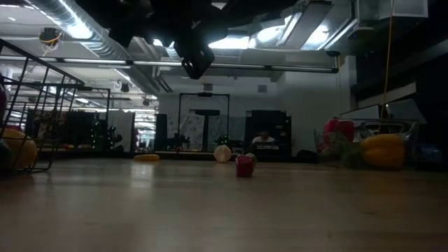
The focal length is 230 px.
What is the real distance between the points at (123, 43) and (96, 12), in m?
0.06
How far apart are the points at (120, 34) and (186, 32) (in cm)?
12.9
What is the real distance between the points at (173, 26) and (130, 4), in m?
0.07
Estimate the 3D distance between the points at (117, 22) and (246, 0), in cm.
22.4
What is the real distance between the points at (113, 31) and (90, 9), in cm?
4.3
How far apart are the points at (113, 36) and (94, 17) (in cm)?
4.7
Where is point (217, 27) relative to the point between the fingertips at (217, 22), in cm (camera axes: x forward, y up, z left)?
-0.3, -0.8, 0.0
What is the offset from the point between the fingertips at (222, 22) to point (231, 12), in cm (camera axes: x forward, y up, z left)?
-0.9, 0.7, -1.1
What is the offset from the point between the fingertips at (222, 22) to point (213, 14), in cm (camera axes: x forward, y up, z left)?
-1.3, 0.3, 0.9
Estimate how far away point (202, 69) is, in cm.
37.9
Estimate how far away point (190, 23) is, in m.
0.35
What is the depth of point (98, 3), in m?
0.35
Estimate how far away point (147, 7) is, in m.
0.31
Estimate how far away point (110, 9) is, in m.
0.37
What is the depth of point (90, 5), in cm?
35.5
